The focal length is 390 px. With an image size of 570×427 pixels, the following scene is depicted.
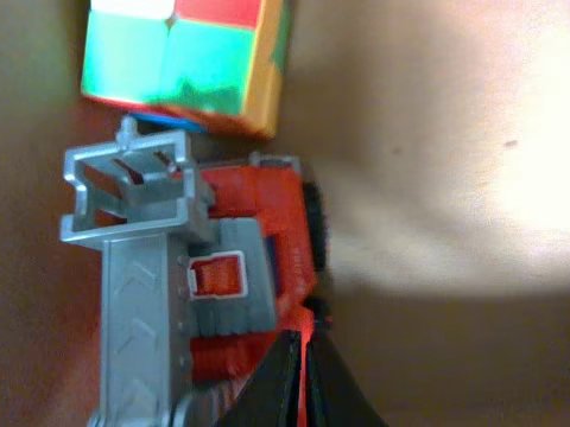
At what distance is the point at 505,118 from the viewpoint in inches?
5.78

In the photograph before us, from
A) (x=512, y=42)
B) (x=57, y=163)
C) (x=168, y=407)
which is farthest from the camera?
(x=512, y=42)

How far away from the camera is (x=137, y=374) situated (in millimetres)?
80

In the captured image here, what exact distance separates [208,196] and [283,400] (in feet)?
0.170

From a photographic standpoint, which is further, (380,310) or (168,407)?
(380,310)

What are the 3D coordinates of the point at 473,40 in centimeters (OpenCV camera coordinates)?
(7.3, -6.7, 14.7)

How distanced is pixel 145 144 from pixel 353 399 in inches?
2.51

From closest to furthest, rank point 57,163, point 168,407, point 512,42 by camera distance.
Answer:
point 168,407, point 57,163, point 512,42

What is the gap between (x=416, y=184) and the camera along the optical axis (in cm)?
15.2

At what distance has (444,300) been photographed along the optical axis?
0.153m

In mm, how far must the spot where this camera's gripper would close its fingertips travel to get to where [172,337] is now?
30

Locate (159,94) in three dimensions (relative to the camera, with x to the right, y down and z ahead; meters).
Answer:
(-0.035, -0.033, 0.108)

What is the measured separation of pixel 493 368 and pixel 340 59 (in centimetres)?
13.9

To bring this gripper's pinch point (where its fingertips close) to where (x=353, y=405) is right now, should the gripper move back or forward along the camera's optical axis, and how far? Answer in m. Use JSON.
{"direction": "back", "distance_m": 0.036}

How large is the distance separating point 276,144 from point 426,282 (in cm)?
8.3

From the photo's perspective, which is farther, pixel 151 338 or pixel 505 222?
pixel 505 222

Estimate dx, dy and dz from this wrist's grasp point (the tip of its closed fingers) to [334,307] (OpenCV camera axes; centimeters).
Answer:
(1.8, 0.5, 6.3)

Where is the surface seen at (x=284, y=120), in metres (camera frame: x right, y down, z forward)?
(0.000, -0.038, 0.156)

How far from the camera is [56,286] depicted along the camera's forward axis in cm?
10.2

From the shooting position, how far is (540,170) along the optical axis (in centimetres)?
14.6

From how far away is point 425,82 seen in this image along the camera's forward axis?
0.149m

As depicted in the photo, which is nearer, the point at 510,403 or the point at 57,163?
the point at 57,163

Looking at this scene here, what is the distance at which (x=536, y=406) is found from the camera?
150 millimetres

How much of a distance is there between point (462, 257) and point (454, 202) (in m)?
0.023

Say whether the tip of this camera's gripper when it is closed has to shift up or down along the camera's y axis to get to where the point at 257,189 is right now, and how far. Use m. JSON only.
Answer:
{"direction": "up", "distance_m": 0.041}

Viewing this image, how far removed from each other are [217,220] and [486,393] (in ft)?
0.439

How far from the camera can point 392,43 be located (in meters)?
0.150
